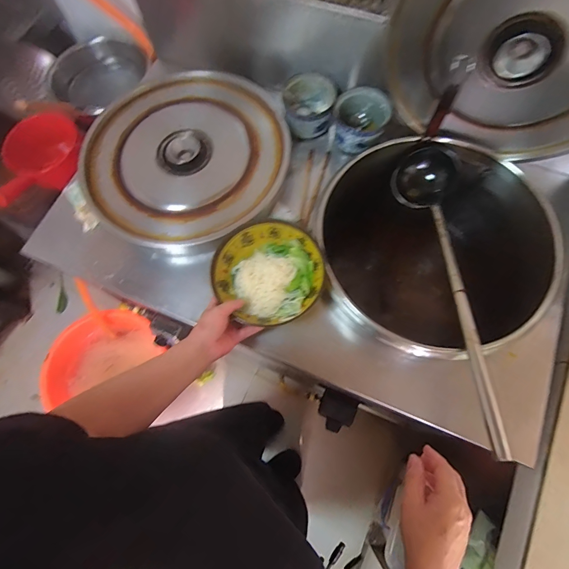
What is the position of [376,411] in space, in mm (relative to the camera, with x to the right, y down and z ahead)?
(298, 410, 1144)

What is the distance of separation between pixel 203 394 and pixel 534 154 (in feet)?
4.28

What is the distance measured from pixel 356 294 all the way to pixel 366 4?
63.5 cm

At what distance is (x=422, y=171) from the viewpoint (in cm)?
79.1

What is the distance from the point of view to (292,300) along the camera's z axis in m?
0.66

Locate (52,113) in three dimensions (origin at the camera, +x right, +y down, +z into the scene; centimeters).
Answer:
(-61.0, -45.0, 93.0)

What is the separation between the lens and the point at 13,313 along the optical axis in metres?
1.51

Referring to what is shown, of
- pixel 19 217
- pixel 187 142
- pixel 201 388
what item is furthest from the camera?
pixel 201 388

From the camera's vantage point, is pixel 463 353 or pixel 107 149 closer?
pixel 463 353

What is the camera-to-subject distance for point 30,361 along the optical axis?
1446 millimetres

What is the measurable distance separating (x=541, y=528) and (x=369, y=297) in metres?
0.57

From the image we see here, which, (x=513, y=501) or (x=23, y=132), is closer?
(x=513, y=501)

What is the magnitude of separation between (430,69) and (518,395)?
0.67m

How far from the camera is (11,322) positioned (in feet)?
4.90

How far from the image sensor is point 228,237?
0.68 m

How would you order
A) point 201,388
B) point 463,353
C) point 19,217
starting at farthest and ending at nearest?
point 201,388 → point 19,217 → point 463,353

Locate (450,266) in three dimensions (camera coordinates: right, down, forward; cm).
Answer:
(31.1, -3.4, 66.5)

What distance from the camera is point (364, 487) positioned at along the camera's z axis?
4.332 ft

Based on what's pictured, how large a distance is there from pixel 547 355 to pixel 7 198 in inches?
48.16

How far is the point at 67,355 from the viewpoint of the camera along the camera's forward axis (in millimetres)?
1190

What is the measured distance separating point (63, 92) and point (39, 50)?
4.41 inches

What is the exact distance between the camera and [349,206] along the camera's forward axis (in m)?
0.82

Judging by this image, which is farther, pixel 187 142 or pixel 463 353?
pixel 187 142
